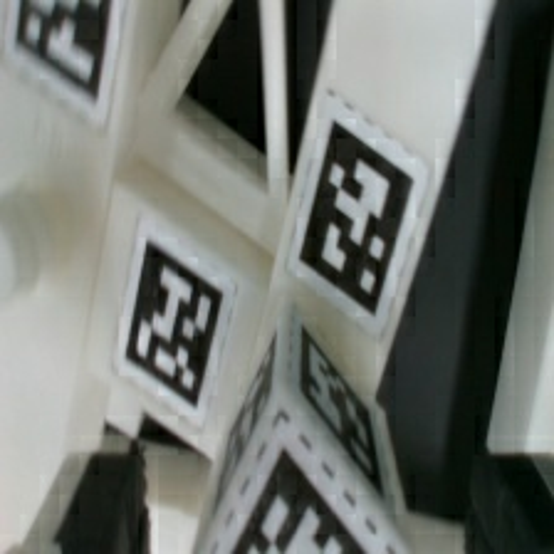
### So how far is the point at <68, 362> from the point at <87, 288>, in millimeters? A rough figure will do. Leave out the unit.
13

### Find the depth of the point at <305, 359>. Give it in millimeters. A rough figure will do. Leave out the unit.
80

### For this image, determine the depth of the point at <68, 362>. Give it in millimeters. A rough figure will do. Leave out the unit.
100

